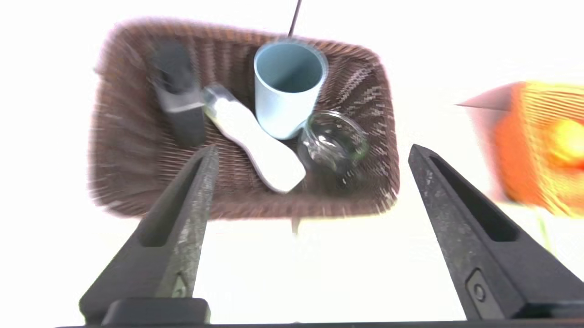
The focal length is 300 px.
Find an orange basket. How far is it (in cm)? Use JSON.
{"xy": [544, 185], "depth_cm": 37.6}
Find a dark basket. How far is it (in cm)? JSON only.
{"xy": [138, 158], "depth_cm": 32.0}
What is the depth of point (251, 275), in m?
0.355
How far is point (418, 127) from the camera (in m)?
0.467
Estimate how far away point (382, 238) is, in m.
0.396
